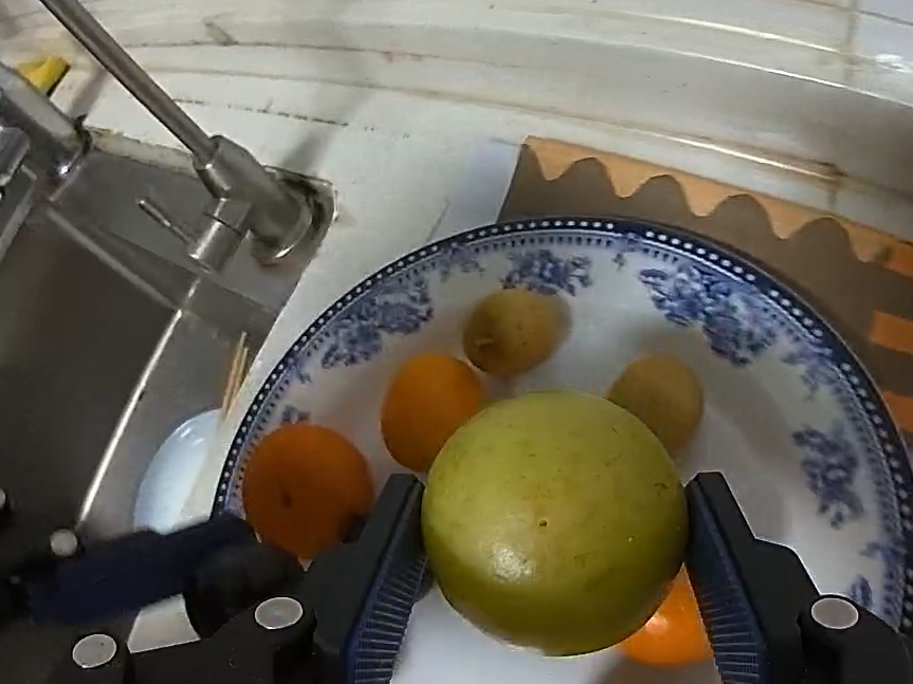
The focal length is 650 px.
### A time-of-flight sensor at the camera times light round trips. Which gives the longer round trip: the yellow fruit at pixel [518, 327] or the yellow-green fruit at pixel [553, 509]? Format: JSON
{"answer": "the yellow fruit"}

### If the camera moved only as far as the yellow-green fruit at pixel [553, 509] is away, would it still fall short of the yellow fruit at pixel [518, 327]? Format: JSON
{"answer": "yes"}

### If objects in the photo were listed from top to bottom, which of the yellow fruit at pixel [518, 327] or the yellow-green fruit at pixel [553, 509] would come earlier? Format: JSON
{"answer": "the yellow fruit"}

